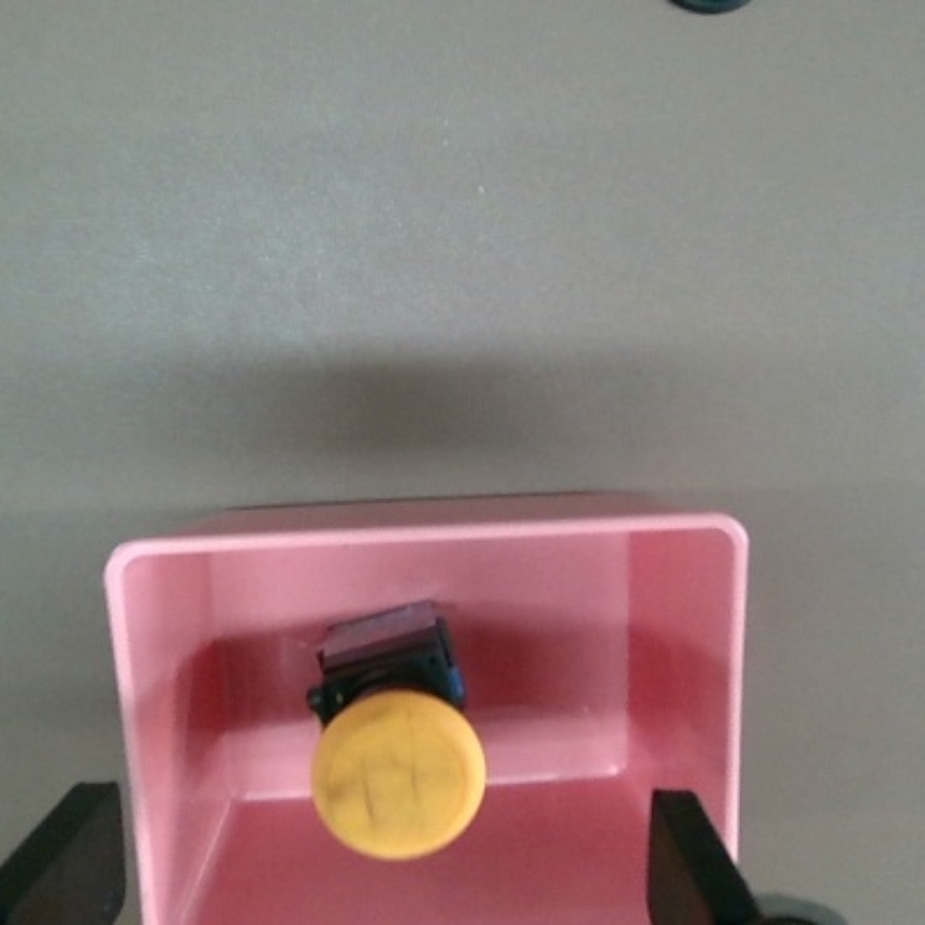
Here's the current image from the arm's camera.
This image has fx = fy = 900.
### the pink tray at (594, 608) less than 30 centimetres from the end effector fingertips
Yes

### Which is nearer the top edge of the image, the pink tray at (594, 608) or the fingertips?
The pink tray at (594, 608)

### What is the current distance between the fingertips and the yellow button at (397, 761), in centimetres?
3.1 centimetres

